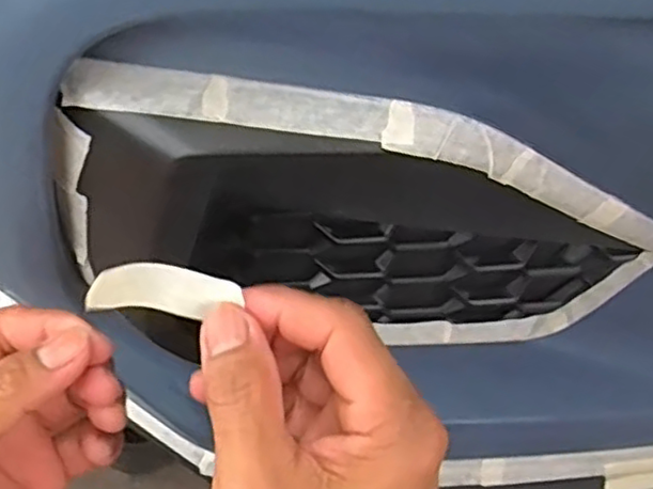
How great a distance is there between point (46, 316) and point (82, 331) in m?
0.02

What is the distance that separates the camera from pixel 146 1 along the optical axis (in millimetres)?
193

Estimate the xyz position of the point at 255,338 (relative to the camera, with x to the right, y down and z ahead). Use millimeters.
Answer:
(-23, 31, 229)

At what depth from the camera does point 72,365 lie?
0.807 ft

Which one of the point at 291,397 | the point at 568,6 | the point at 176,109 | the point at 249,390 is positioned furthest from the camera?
the point at 291,397

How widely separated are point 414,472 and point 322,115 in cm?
11.9

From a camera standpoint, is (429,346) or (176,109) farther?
(429,346)

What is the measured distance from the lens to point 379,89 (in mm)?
236

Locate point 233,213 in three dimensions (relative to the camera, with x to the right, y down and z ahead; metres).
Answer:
(-0.049, -0.017, 0.372)

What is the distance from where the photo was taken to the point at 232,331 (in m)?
0.23

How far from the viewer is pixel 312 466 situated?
0.711 ft

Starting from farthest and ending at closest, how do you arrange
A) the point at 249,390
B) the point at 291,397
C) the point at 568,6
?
1. the point at 291,397
2. the point at 249,390
3. the point at 568,6

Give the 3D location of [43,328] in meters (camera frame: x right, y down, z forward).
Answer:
(-0.104, 0.031, 0.258)

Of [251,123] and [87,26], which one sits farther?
[251,123]

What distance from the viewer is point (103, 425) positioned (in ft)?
0.87

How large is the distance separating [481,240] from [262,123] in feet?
0.67

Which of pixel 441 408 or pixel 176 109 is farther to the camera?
pixel 441 408

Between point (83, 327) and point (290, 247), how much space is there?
0.15 metres

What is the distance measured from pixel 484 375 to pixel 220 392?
259 millimetres

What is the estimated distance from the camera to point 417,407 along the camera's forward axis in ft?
0.72

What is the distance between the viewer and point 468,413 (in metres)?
0.44

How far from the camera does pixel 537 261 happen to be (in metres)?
0.42

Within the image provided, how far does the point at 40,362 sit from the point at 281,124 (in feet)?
0.38
